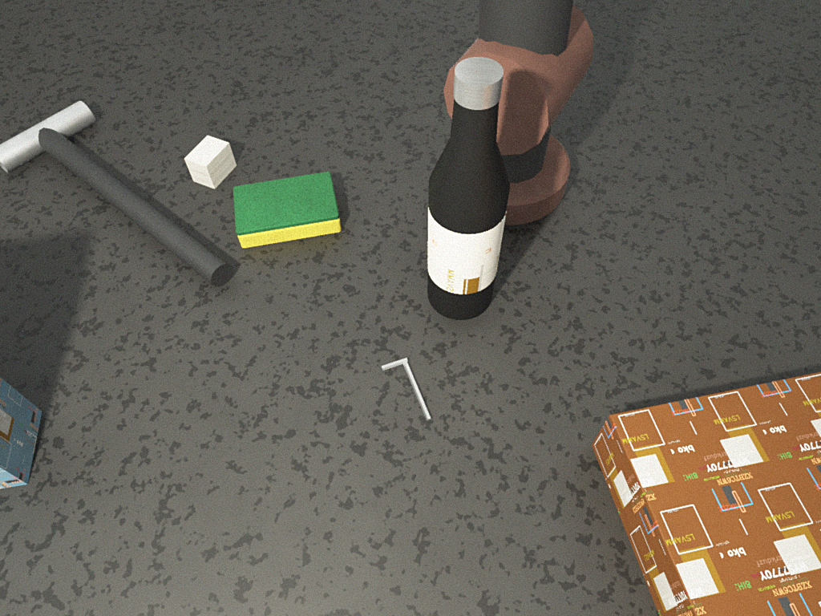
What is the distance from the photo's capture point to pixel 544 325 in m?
0.539

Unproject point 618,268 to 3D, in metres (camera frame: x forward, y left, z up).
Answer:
(0.575, -0.198, 0.038)

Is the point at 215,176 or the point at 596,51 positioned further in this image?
the point at 596,51

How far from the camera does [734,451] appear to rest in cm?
41.1

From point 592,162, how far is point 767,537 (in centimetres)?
41.2

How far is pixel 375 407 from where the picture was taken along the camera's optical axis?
497 mm

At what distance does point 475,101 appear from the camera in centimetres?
37.2

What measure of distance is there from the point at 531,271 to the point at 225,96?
0.435m

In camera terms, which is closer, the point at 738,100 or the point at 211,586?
the point at 211,586

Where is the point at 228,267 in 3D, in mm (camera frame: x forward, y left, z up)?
(562, 169, 38)

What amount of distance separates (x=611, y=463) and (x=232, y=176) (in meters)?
0.476

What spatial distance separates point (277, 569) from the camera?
0.427m

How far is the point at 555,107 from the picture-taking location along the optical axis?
0.498 m

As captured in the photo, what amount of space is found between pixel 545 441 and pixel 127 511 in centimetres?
32.2

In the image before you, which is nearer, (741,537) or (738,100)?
(741,537)

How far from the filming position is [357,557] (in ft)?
1.411

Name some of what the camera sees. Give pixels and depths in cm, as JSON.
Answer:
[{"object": "bottle", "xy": [468, 196], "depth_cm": 42.3}, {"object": "hammer", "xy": [110, 188], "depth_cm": 61.2}]

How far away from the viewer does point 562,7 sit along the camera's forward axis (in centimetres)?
45.9
